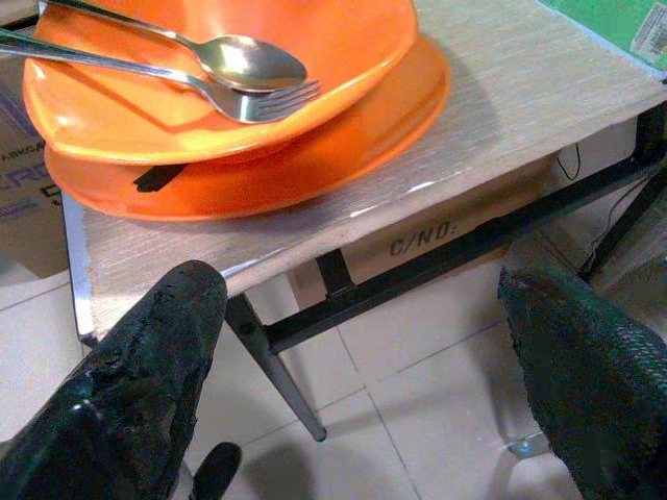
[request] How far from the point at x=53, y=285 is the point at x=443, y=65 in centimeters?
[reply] around 106.4 cm
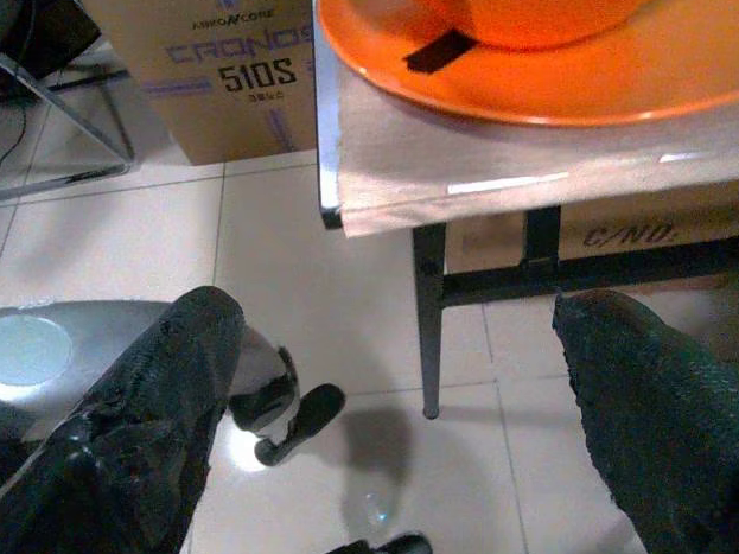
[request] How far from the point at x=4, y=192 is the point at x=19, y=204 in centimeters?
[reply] around 6.4 cm
